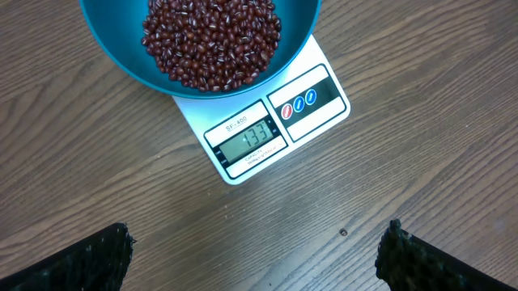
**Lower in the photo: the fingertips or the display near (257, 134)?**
The fingertips.

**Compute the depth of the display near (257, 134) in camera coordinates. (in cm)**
26.5 cm.

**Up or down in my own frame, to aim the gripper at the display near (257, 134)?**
Down.

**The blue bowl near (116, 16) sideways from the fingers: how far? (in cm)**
Left by 11.4 cm.

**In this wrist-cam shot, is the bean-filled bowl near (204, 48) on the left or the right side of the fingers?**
Left.

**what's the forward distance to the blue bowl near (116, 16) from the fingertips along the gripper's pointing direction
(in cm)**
15.9 cm.

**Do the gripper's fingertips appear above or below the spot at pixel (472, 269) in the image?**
Above.

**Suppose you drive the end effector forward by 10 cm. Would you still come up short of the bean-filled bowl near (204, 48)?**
Yes.

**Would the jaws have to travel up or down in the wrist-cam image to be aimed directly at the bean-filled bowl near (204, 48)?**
Up.

